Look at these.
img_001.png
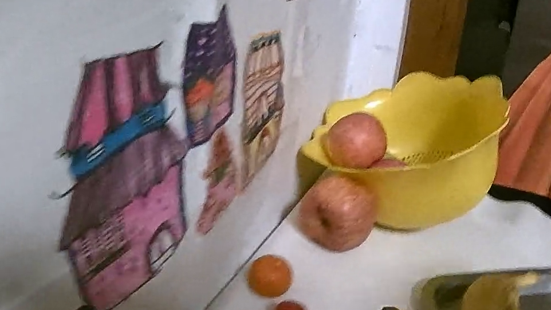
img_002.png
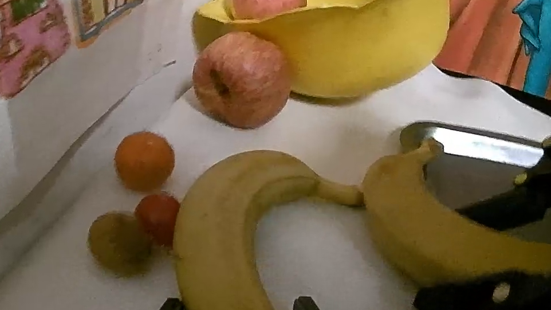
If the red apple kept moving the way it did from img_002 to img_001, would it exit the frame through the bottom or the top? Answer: The bottom.
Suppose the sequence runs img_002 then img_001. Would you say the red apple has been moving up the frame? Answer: No.
